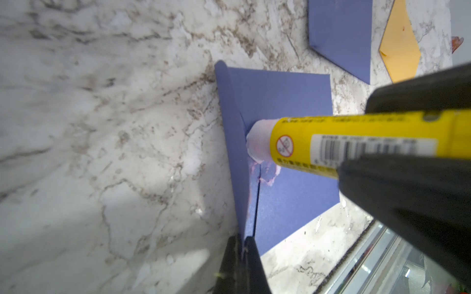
Query: With a tolerance of 1 inch, is the gripper pointed at the blue envelope at 280,101? (Y/N)
Result: N.
Query: What's the forward offset of the blue envelope at 280,101 from the fingertips along the tool axis (inches)? A rough figure will do. Just the number.
Result: 2
